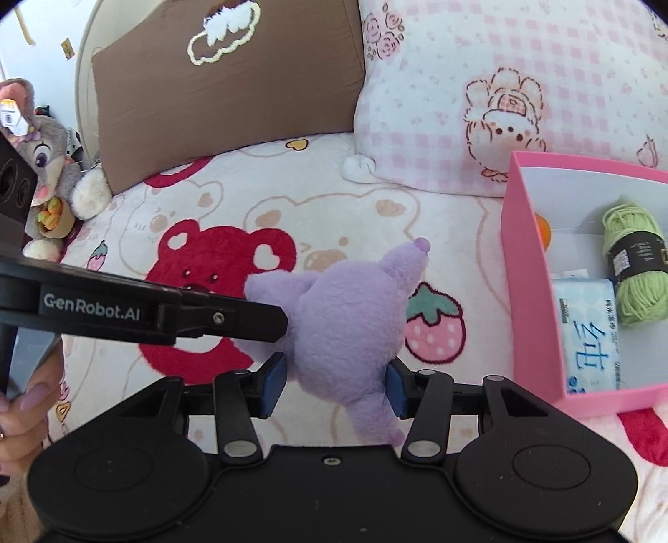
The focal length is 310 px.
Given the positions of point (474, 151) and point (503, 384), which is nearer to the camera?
point (503, 384)

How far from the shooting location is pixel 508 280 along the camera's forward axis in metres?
0.265

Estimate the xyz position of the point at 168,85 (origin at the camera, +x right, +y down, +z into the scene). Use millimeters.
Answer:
(-279, -351, 397)

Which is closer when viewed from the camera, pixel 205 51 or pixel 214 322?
pixel 214 322

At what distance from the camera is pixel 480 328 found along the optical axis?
256 millimetres

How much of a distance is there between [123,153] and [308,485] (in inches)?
27.46

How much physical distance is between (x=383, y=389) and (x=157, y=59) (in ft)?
2.011

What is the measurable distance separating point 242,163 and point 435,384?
0.474 meters

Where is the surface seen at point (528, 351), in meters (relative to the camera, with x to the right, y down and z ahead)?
(0.143, 0.045, 0.190)

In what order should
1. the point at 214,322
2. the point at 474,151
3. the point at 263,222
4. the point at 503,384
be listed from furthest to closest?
the point at 263,222 → the point at 474,151 → the point at 214,322 → the point at 503,384

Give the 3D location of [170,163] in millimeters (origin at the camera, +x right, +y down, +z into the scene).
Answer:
(-314, -247, 517)

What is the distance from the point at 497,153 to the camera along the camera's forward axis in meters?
0.286

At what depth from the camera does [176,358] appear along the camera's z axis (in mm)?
317

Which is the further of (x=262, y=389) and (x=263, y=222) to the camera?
(x=263, y=222)

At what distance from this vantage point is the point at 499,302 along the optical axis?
262 mm

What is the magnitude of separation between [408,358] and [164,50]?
1.984 ft

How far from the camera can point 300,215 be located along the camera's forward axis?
37.9cm

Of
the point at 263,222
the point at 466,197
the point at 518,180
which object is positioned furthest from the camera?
the point at 263,222

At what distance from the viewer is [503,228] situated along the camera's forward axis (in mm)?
282

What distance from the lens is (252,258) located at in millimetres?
365

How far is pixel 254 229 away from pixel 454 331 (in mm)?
268

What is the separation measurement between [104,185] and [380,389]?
2.385 ft

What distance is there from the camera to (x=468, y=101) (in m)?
0.273
